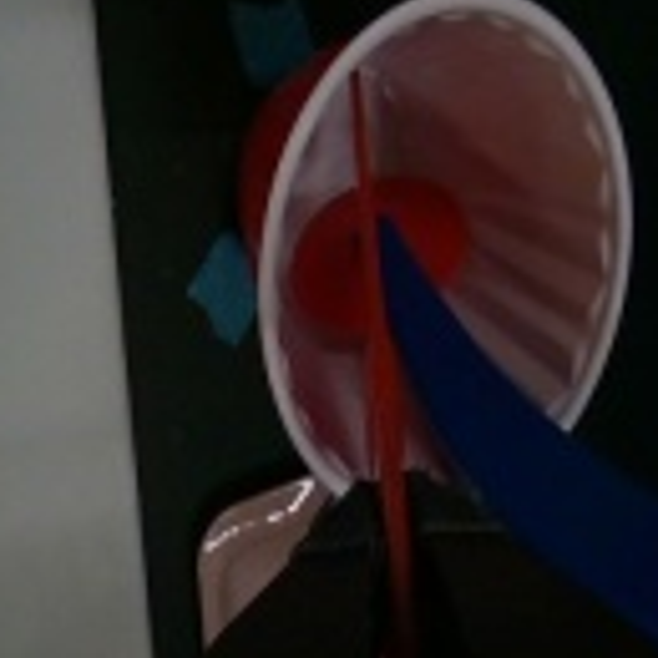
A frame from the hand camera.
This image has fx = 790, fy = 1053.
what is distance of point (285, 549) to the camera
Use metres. about 0.323 m
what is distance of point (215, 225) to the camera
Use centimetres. about 28.9 cm
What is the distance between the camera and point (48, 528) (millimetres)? about 291 mm
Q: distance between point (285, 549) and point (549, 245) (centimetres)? about 14.4 cm
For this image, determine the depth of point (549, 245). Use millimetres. about 249 mm
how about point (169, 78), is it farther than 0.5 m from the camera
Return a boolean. false
